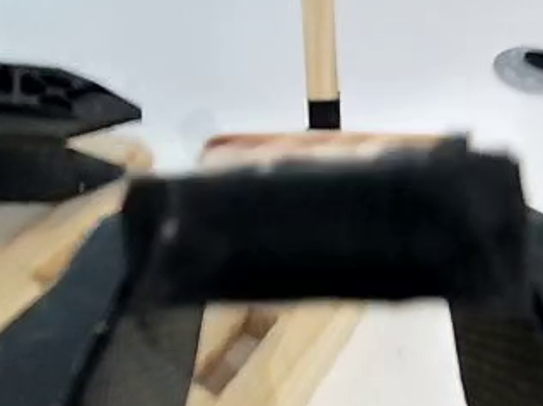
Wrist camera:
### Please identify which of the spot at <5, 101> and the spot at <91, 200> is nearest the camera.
the spot at <5, 101>

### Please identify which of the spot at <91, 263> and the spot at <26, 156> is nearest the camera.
the spot at <91, 263>

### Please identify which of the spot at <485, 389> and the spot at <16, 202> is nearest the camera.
the spot at <485, 389>

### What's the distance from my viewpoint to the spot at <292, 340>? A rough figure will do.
around 0.19 m

